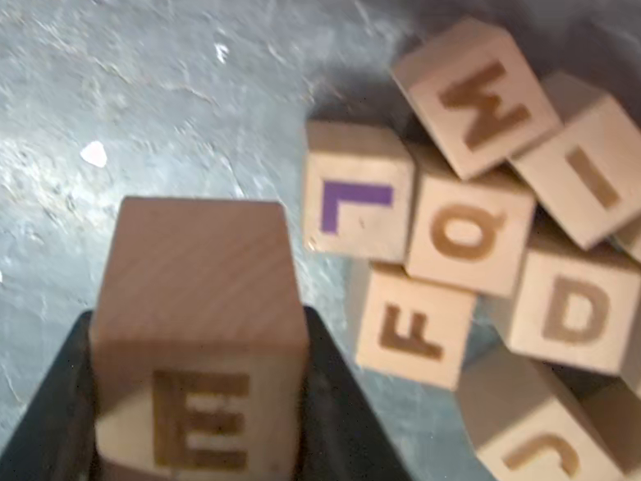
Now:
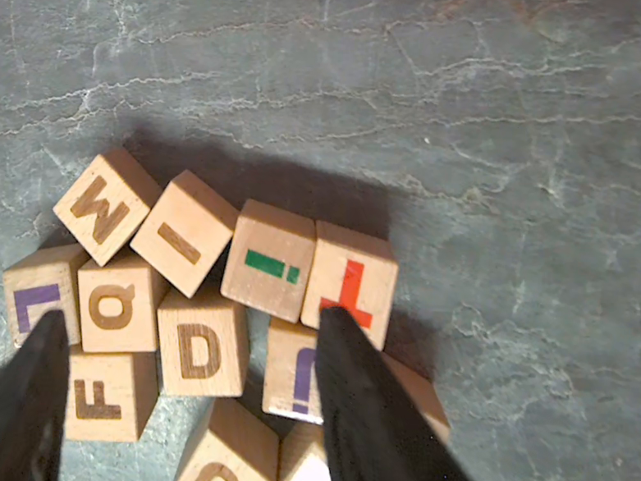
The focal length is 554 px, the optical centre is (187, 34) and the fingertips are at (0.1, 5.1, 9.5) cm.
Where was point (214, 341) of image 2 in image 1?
[603, 307]
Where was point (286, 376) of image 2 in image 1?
out of view
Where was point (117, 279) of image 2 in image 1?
[484, 201]
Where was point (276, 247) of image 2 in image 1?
out of view
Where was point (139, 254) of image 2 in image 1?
[523, 176]
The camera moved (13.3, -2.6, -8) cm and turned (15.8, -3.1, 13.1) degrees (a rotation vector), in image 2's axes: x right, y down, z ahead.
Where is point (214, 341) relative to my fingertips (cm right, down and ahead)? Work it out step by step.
In image 1: (603, 307)
Lens distortion: small
With the camera's turn undone = (603, 307) rotated by (-15.8, 3.1, -13.1) degrees = (818, 412)
Disparity in x = 818 - 214 = 604 px
Pixels from centre = 818 - 187 = 631 px
Depth = (focal length × move right - pixels from centre × move ahead) / disparity = (554 × 13.3 - 631 × (-8)) / 604 = (7368.2 - (-5048)) / 604 = 12416.2 / 604 = 20.6 cm
Right of the camera ≈ 1.0 cm
Down from the camera ≈ 10.7 cm
Offset = (right, down, depth) - fingertips = (1.0, 10.7, 20.6) - (0.1, 5.1, 9.5) = (0.9, 5.6, 11.1) cm
Would the fingertips close on that exact spot? no
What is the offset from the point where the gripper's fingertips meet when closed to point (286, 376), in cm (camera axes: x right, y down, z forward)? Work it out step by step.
In image 1: out of view, so can't triangulate
Depth ≈ 20.3 cm
Right of the camera ≈ 3.6 cm
Down from the camera ≈ 11.7 cm
Offset = (right, down, depth) - fingertips = (3.6, 11.7, 20.3) - (0.1, 5.1, 9.5) = (3.5, 6.6, 10.8) cm
Would the fingertips close on that exact spot? no
